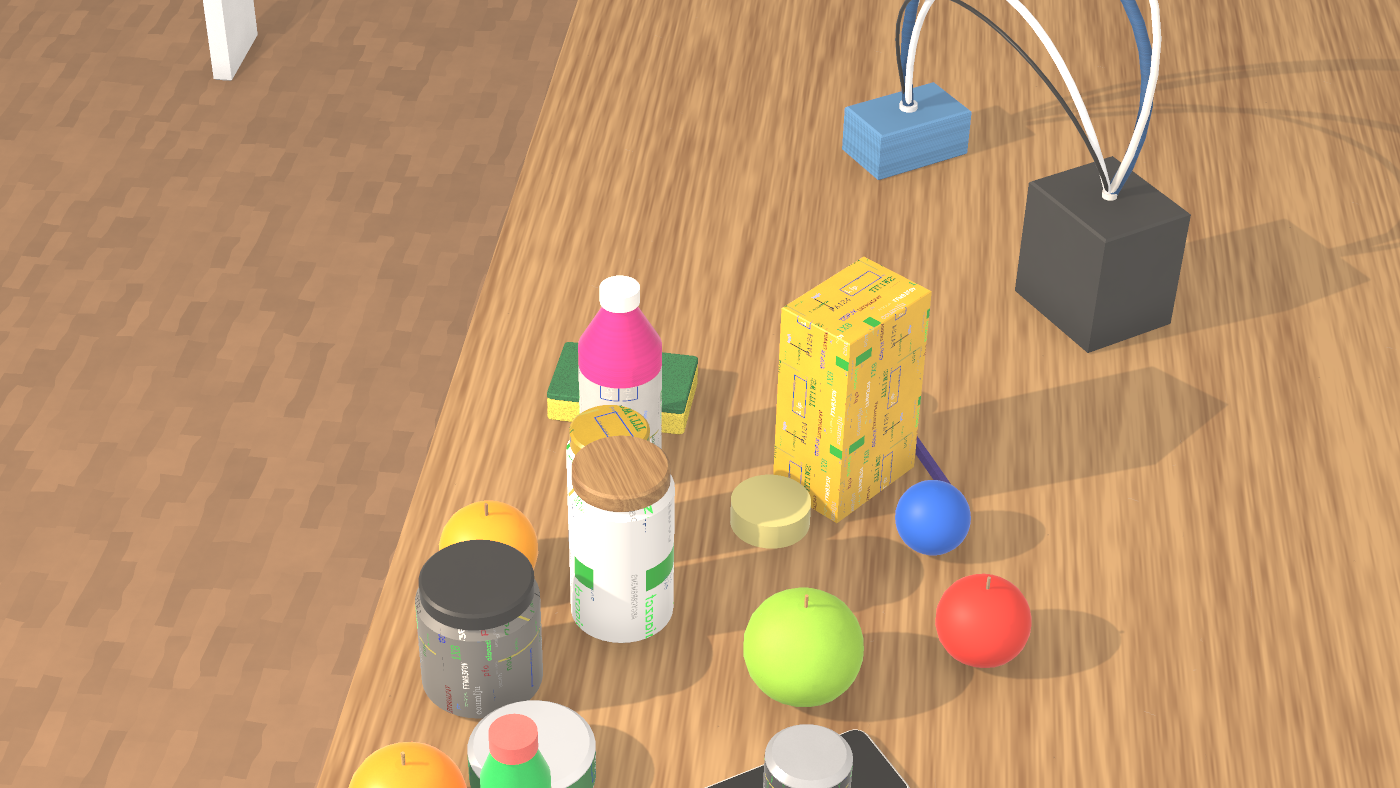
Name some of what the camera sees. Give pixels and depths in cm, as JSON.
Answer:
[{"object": "box", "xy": [850, 385], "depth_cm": 158.0}, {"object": "jar", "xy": [479, 628], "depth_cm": 143.6}]

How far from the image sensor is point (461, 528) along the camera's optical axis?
1554mm

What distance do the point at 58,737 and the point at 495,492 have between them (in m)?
1.083

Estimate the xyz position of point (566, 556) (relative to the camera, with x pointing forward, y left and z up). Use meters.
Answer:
(1.625, 0.101, -0.122)

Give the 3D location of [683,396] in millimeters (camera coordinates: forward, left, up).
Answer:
(1737, 13, -2)

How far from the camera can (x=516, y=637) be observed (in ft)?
4.762

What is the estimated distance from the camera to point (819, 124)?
6.991 ft

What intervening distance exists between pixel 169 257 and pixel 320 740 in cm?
106.3

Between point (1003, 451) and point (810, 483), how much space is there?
176 millimetres

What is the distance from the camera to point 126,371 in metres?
3.085

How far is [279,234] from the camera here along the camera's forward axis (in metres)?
3.368

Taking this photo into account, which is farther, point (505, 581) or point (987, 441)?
point (987, 441)

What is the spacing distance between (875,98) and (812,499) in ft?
2.097

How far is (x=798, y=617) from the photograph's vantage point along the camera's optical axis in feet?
4.814

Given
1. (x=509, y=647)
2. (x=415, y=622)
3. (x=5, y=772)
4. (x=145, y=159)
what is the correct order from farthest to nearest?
(x=145, y=159) → (x=5, y=772) → (x=415, y=622) → (x=509, y=647)

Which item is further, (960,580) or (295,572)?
(295,572)

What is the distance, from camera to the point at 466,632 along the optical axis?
144.0 centimetres

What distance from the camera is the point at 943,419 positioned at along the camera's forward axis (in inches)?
69.44
